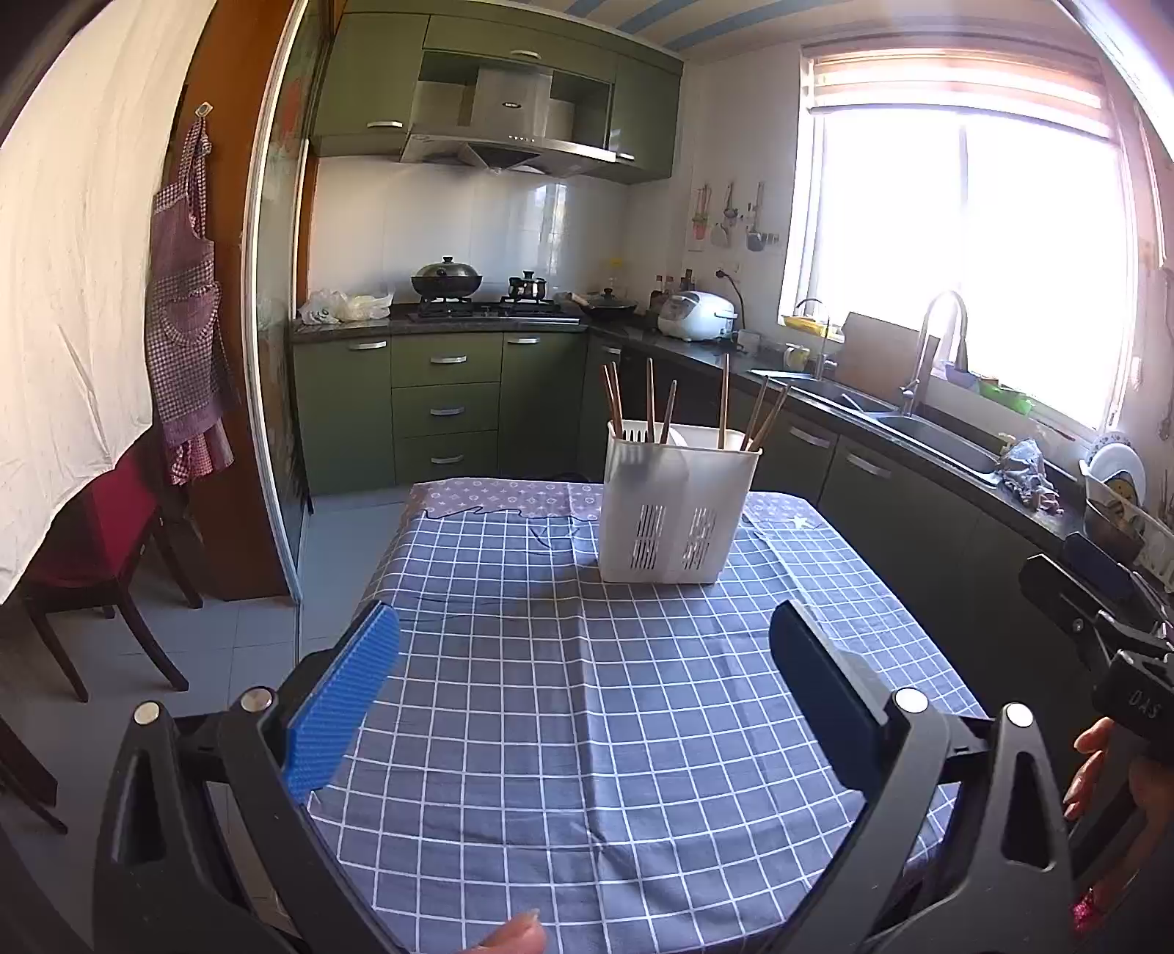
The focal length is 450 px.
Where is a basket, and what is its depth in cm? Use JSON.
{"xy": [674, 498], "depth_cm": 42.4}
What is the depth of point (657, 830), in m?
0.226
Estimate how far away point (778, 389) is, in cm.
112.7
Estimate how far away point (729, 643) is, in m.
0.394
